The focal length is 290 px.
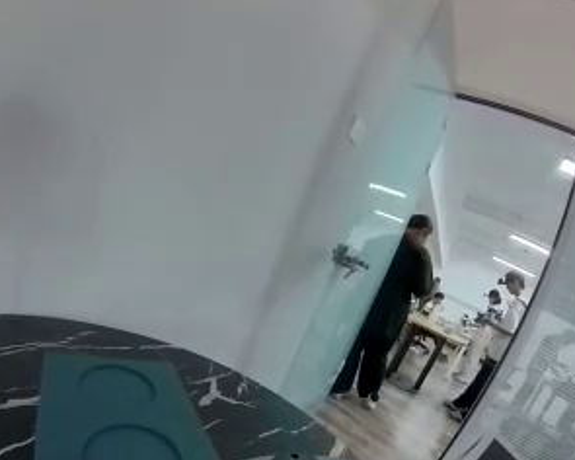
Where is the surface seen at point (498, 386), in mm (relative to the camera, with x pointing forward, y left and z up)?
(1343, -1271, -856)

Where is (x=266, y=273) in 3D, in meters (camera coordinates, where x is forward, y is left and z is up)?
(0.931, 0.069, -0.138)

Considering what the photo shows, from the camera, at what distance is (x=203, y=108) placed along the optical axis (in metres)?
0.597

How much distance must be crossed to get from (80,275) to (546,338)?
2057 mm

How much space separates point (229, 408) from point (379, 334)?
189.5 cm

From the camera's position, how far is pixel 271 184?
2.732 ft

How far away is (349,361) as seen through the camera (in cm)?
204.4

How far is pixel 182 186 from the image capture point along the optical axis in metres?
0.610

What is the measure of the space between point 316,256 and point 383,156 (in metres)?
0.547

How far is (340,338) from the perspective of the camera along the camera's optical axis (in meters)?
1.457

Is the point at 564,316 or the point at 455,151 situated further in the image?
the point at 455,151

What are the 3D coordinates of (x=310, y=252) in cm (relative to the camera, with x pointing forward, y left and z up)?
(108.6, -8.6, -8.1)

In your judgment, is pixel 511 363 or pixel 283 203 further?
pixel 511 363

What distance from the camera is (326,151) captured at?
0.987 meters

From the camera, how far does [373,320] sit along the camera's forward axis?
2046mm

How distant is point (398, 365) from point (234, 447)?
3.450 m

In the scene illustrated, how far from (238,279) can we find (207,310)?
0.421 ft

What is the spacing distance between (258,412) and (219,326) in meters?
0.449

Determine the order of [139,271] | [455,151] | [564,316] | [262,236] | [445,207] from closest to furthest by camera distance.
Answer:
[139,271] < [262,236] < [564,316] < [455,151] < [445,207]

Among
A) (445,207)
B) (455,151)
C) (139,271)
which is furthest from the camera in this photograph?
(445,207)

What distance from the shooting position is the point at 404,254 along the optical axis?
2.013 metres

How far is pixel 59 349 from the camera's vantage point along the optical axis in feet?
1.133

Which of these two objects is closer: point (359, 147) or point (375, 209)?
point (359, 147)
